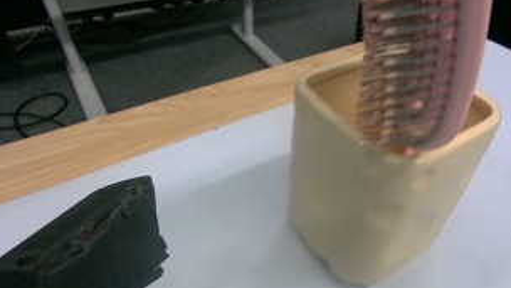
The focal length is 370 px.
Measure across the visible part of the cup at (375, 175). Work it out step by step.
Real size ≈ 9.5 cm
Endpoints: (291, 147), (457, 202)
Size in the image = √((457 - 291)² + (202 - 147)²) = 175 px
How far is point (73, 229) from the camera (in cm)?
6.4
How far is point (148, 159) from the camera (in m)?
0.291
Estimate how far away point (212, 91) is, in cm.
39.8
